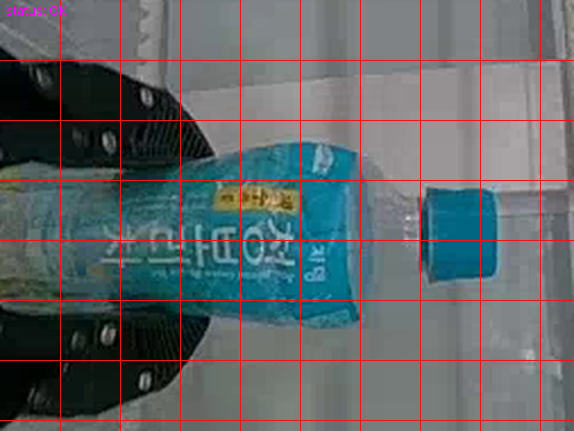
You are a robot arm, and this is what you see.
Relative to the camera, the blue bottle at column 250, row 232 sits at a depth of 142 mm.
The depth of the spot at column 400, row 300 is 305 mm.
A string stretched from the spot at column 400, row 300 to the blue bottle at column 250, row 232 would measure 189 mm.
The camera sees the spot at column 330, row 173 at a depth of 141 mm.
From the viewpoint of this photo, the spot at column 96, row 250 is 162 mm away.
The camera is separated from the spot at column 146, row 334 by 152 mm.
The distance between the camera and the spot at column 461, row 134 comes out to 299 mm.
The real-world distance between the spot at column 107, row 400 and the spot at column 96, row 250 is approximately 46 mm.
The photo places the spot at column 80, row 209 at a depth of 167 mm.
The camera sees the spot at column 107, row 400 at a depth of 141 mm.
